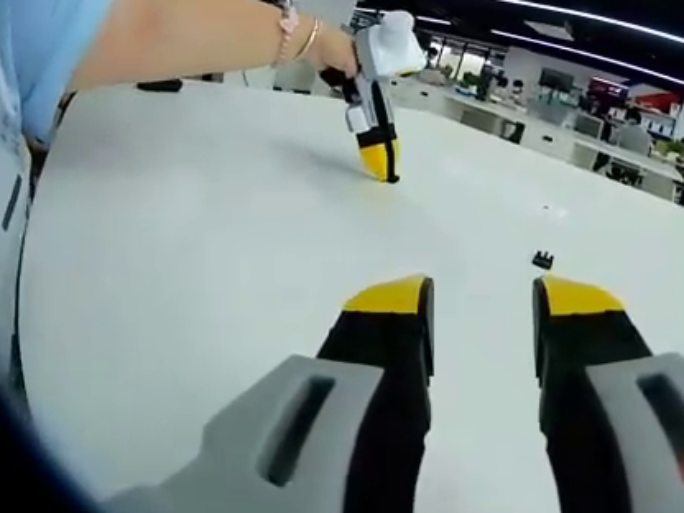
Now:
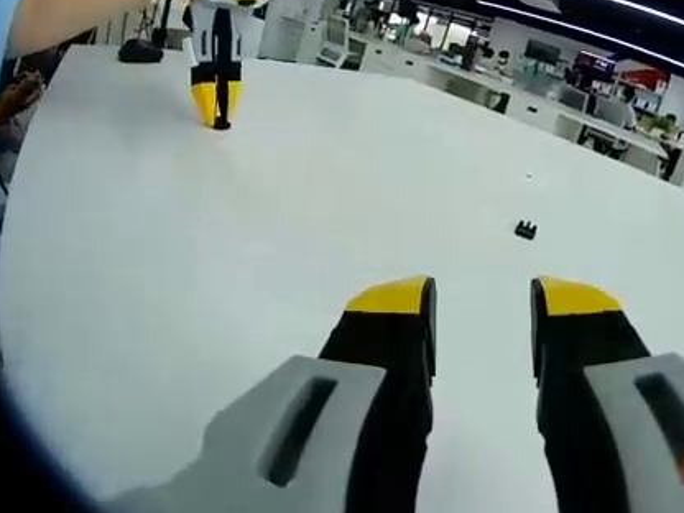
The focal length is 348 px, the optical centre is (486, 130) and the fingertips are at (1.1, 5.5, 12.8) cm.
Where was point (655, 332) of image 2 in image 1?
[662, 341]
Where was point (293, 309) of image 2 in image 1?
[304, 326]
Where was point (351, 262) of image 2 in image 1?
[361, 277]
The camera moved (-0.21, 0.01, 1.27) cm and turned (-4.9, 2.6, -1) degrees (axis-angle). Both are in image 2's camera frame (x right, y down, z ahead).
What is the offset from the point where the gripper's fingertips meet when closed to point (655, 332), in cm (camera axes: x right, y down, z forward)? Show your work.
Same point in image 1: (662, 341)
Lens distortion: too large to triangulate
Depth by eye: about 21.4 cm
Right of the camera: about 13.2 cm
Down from the camera: about 15.8 cm
From the fingertips = (right, down, depth) - fingertips = (13.2, 15.8, 21.4) - (1.1, 5.5, 12.8) = (12.1, 10.3, 8.6) cm
Would the fingertips close on that exact spot? no
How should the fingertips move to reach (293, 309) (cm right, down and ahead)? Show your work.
Same point in image 1: (304, 326)
Lens distortion: too large to triangulate
Depth by eye: about 14.3 cm
Right of the camera: about -10.1 cm
Down from the camera: about 9.4 cm
From the fingertips = (right, down, depth) - fingertips = (-10.1, 9.4, 14.3) - (1.1, 5.5, 12.8) = (-11.2, 3.9, 1.5) cm
Would the fingertips close on that exact spot? no
